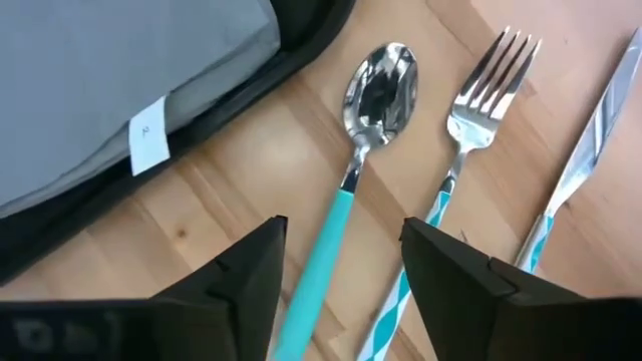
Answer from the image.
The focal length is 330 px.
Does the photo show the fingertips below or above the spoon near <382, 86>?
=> The fingertips appear below the spoon near <382, 86> in the photo.
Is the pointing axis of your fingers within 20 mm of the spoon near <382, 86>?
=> No.
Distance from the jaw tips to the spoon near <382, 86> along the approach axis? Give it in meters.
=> Looks like 0.091 m.
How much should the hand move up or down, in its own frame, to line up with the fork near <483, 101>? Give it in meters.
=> You'd move 0.032 m up.
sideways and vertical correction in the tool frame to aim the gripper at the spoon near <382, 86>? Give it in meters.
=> Go 0.025 m right and 0.040 m up.
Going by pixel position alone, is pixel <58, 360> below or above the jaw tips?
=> In the image, pixel <58, 360> is below the jaw tips.
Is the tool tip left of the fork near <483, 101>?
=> Yes.
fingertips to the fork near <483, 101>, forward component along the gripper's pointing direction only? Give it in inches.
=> About 3.8 in along the axis.
